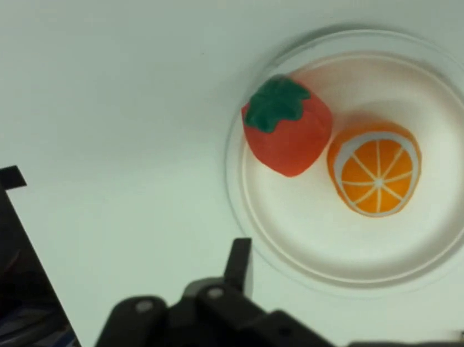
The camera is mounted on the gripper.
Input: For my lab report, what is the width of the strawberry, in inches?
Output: 2.0 inches
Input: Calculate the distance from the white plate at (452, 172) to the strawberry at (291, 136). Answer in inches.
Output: 4.3 inches
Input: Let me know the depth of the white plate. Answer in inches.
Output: 10.3 inches
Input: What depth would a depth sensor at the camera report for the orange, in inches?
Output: 9.0 inches
